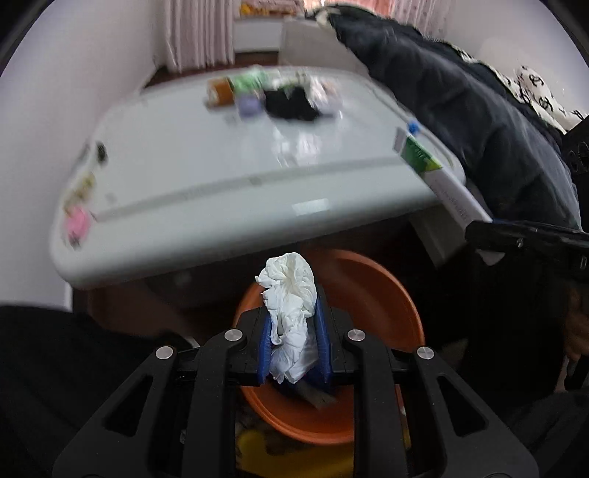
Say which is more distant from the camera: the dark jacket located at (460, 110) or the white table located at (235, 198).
the dark jacket
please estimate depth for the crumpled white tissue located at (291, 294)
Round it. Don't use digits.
ten centimetres
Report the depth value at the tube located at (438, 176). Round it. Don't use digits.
eleven centimetres
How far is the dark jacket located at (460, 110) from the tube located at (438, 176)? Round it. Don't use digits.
thirty-seven centimetres
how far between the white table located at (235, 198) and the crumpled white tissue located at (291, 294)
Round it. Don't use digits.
fourteen centimetres
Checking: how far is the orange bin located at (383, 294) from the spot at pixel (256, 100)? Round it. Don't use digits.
thirty-four centimetres
